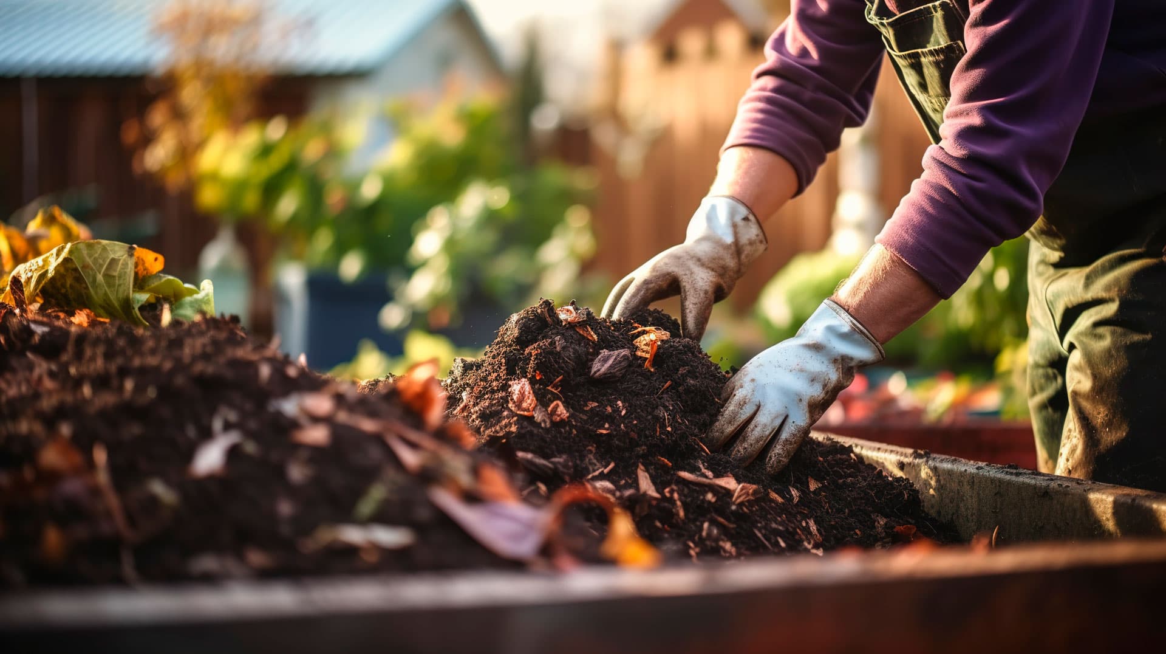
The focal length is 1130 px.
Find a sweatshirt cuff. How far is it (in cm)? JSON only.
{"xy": [932, 252], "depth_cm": 95.3}
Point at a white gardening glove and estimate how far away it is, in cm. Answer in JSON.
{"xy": [792, 386], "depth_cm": 100.3}
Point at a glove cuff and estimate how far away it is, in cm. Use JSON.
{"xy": [729, 228], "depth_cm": 119.0}
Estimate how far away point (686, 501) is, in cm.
89.2
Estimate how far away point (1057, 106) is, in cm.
96.0
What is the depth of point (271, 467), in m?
0.67
